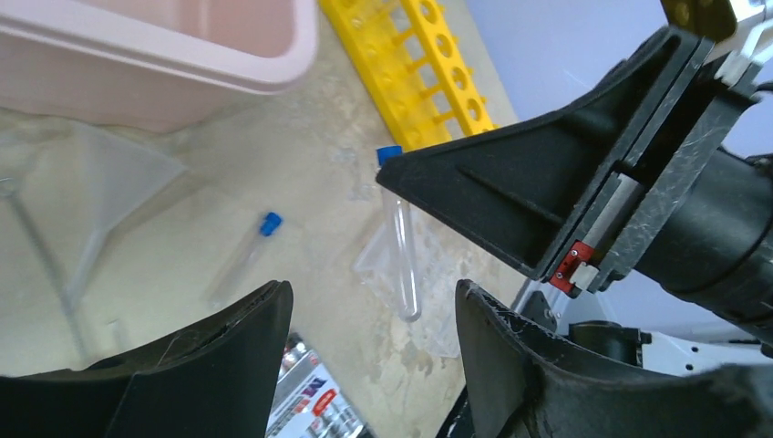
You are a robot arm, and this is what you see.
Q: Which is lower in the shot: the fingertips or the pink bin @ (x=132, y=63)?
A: the fingertips
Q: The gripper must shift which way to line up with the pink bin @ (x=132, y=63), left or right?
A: left
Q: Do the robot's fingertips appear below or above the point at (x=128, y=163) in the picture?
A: below
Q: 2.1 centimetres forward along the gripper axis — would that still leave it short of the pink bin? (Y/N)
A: Y
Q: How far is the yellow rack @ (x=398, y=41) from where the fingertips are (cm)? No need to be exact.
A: 35
